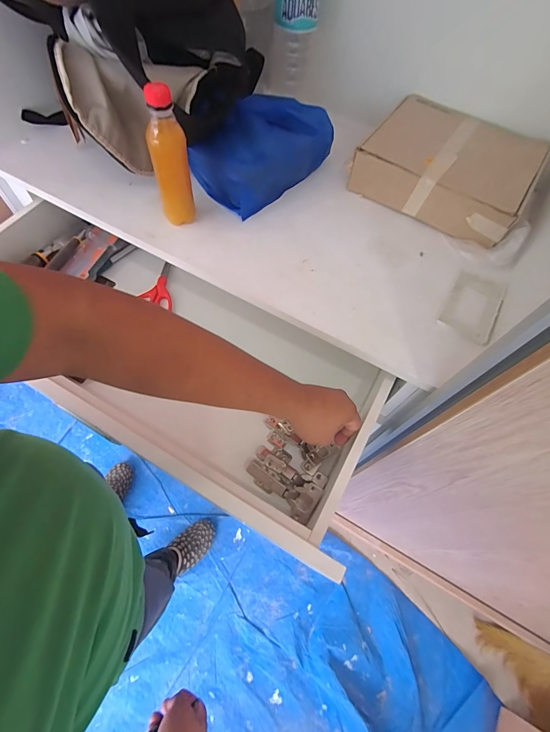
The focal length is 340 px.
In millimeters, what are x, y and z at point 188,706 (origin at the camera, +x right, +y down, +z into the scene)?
(-133, 520, 498)

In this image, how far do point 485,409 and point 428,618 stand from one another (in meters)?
1.150

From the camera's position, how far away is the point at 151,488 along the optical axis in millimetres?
1251

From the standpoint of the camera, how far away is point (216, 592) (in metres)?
1.100

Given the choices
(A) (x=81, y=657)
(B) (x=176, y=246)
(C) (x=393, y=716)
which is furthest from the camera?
(C) (x=393, y=716)

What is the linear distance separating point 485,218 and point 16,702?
69.2cm

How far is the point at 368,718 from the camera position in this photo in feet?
3.106

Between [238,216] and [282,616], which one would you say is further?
[282,616]

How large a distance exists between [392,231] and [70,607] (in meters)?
0.612

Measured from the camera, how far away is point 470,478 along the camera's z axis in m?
0.461

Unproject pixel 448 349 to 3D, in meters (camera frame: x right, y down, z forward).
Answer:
(0.228, -0.022, 0.449)

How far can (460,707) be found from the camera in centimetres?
98.2

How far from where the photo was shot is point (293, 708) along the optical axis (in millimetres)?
965

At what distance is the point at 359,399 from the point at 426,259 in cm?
24.8

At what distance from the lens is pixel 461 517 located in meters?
0.596

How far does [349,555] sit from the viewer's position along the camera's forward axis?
1.173 metres

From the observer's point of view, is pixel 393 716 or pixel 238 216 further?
pixel 393 716

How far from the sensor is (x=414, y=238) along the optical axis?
21.92 inches

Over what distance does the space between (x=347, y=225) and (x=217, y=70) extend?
11.86 inches

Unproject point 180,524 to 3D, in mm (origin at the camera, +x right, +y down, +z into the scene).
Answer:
(-337, 566, 1180)

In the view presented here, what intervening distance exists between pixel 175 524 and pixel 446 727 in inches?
39.95

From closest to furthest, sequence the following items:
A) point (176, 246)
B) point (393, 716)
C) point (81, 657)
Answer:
point (81, 657)
point (176, 246)
point (393, 716)

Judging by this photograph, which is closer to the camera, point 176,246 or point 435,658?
point 176,246
